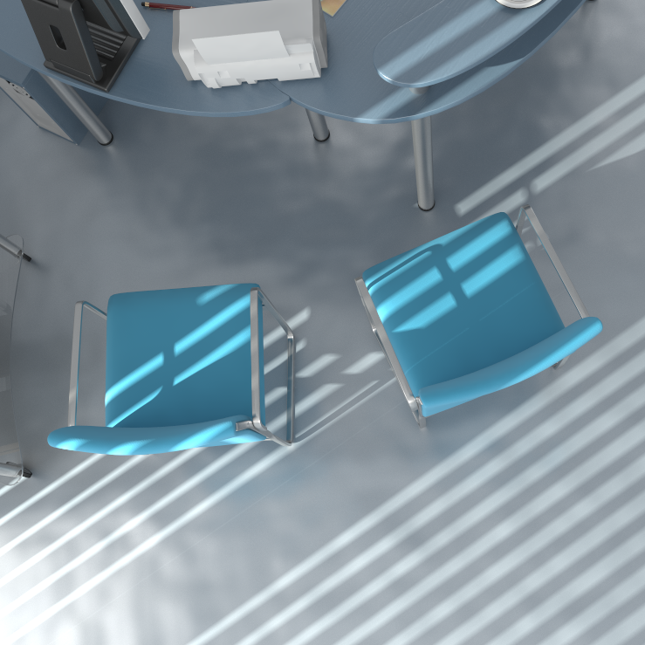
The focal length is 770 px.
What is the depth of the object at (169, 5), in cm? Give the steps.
Edges: (141, 2), (190, 8)
Physical size ≈ 14.1 cm
Size in pixels = sqrt((190 - 141)^2 + (8 - 2)^2) = 49 px
Distance = focal length * physical size / size in pixels = 770 * 14.1 / 49 = 221.6 cm
